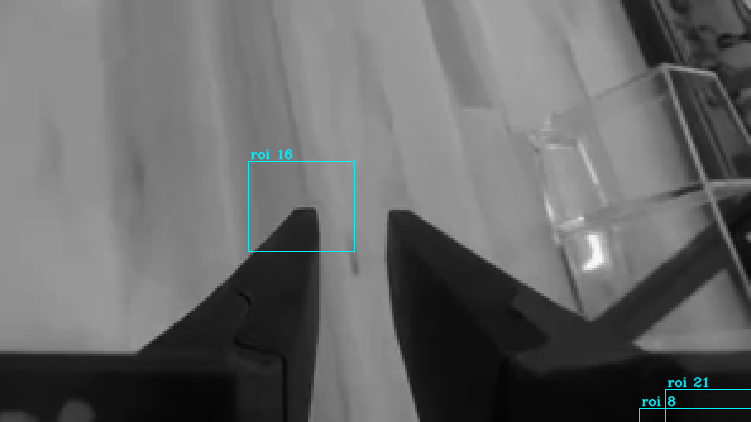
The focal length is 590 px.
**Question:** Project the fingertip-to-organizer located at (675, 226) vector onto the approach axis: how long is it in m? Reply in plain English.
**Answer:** For the fingertips to be even with the organizer located at (675, 226), the arm must advance 0.141 m.

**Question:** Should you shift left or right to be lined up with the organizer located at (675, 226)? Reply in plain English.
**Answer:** The organizer located at (675, 226) is positioned to the gripper's right.

